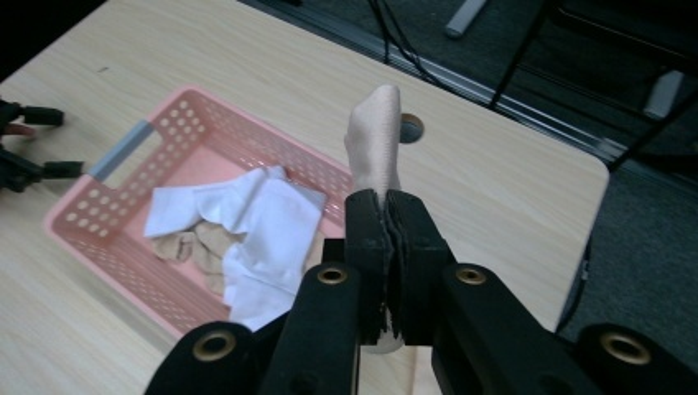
Operator: Guess how far the basket @ 124,152 is from the lens.
Options: 197 mm | 379 mm
Robot: 379 mm
Operator: By how much does the camera's distance to point 316,94 exceed its distance to point 224,249?
Options: 83 mm | 117 mm | 166 mm | 59 mm
Robot: 117 mm
Operator: Estimate how far from the lens the sock @ 374,137 is.
Options: 77 mm | 131 mm
Robot: 131 mm
Operator: Please report the distance between the lens and point 303,120.
Options: 250 mm | 485 mm
Robot: 485 mm
